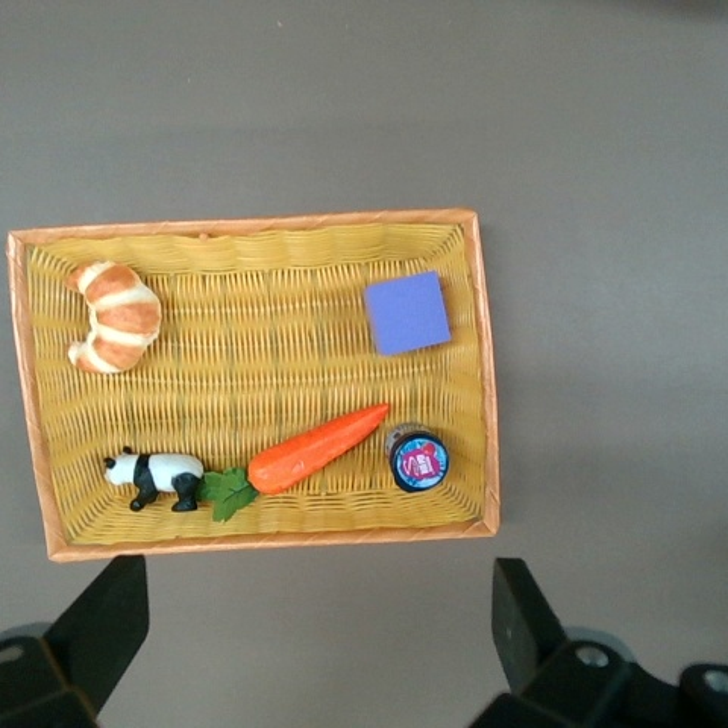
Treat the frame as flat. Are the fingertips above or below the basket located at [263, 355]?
Below
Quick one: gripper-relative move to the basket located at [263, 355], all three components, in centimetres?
Left 7.8 cm, then up 4.2 cm, then forward 39.5 cm
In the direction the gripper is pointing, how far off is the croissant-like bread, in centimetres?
34.5 cm
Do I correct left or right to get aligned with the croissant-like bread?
Left
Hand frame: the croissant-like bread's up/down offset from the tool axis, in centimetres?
Up 8.6 cm
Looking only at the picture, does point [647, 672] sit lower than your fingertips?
Yes
